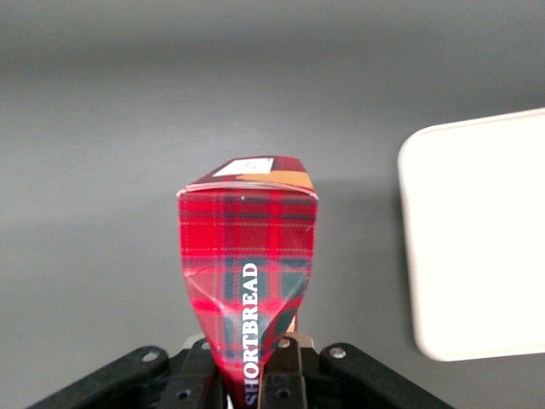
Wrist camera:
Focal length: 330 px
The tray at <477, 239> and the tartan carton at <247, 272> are 0.36 meters apart.
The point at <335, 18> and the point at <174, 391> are 0.37 meters apart.
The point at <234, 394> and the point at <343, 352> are 0.04 meters apart.
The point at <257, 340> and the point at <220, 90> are 0.32 meters apart.
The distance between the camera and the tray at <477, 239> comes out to 0.37 meters.
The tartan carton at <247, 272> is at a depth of 0.09 meters.
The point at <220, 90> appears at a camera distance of 0.36 meters.
